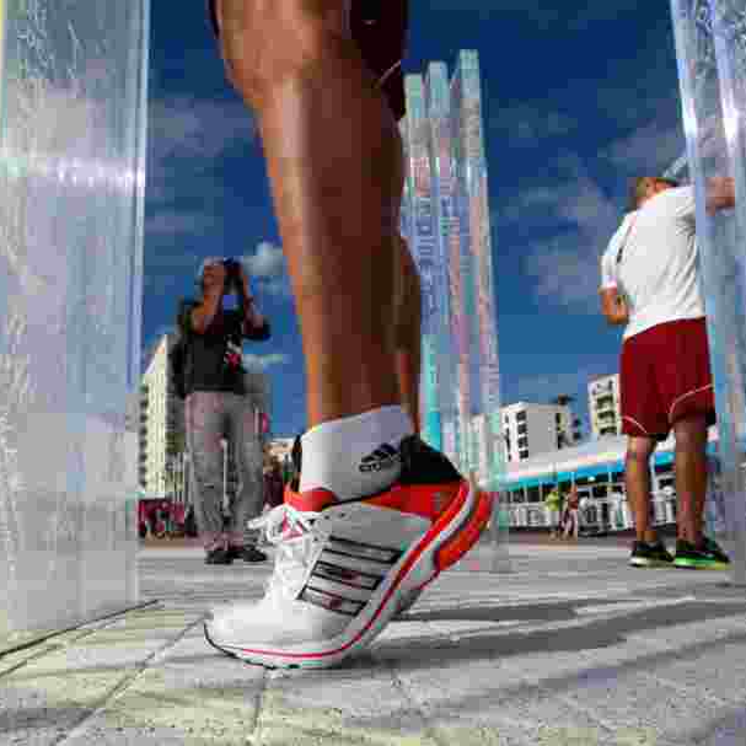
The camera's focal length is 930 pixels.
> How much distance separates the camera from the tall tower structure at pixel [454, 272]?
496.2 centimeters
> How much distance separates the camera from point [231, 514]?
537.6 centimeters
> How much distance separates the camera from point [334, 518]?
166.1 centimeters
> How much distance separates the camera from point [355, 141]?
173.0 centimeters
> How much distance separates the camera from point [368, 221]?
172.5 centimeters
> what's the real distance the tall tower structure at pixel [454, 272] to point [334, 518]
343.8 centimeters
